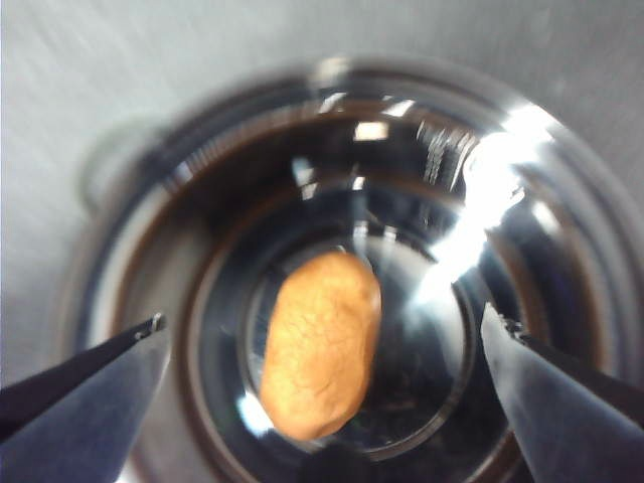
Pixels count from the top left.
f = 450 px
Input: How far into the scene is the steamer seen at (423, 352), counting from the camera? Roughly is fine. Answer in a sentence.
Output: The steamer seen at (423, 352) appears at a camera distance of 27 cm.
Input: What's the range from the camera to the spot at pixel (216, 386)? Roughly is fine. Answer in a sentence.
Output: The spot at pixel (216, 386) has a depth from the camera of 25 cm.
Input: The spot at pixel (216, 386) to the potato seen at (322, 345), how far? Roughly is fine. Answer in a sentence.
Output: Measured point to point, the spot at pixel (216, 386) and the potato seen at (322, 345) are 8 cm apart.
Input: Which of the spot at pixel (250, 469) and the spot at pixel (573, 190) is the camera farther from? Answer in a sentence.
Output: Of the spot at pixel (250, 469) and the spot at pixel (573, 190), the one with the larger depth is the spot at pixel (250, 469).
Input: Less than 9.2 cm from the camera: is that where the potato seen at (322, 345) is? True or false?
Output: false
